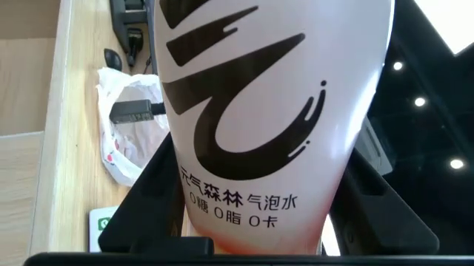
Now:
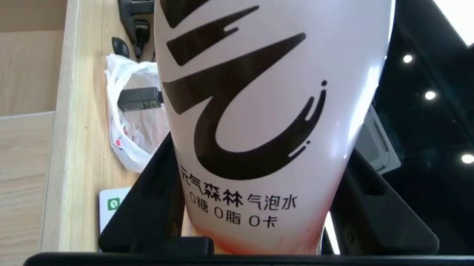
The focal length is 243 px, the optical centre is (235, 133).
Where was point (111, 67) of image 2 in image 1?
[103, 81]
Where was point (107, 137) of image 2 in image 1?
[98, 152]
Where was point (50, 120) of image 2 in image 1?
[39, 141]
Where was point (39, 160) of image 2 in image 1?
[26, 184]
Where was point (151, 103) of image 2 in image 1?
[144, 115]
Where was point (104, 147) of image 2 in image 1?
[95, 164]
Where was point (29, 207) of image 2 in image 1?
[15, 235]
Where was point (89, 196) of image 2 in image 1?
[79, 217]
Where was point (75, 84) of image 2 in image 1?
[66, 101]
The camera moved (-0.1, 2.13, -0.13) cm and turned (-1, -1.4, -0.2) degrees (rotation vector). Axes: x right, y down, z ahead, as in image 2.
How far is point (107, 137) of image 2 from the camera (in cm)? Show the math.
In image 1: (98, 152)
Lens distortion: small
Corrected for the turn = (98, 152) rotated by (1, 1.4, 0.2) degrees = (106, 147)
Parallax in y = 147 - 137 = 10 px
Pixels from centre = 147 - 133 = 14 px
Depth = (focal length × move down - pixels from centre × move ahead) / parallax = (243 × 2.13 - 14 × (-0.13)) / 10 = (517.59 - (-1.82)) / 10 = 519.41 / 10 = 51.9 cm
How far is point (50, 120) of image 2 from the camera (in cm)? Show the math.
In image 1: (39, 141)
Lens distortion: small
Corrected for the turn = (39, 141) rotated by (1, 1.4, 0.2) degrees = (49, 136)
Parallax in y = 136 - 120 = 16 px
Pixels from centre = 136 - 133 = 3 px
Depth = (focal length × move down - pixels from centre × move ahead) / parallax = (243 × 2.13 - 3 × (-0.13)) / 16 = (517.59 - (-0.39)) / 16 = 517.98 / 16 = 32.4 cm
